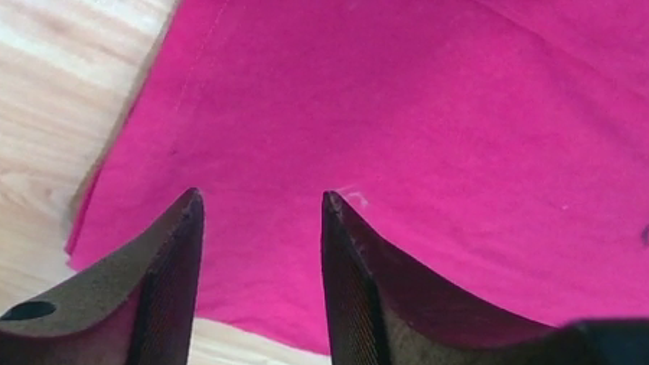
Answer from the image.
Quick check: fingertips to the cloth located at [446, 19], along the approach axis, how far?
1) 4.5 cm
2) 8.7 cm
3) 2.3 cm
2
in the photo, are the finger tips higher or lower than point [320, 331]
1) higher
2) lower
1
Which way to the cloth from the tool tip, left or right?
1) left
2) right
2
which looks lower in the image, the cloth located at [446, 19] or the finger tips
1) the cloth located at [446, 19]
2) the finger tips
2
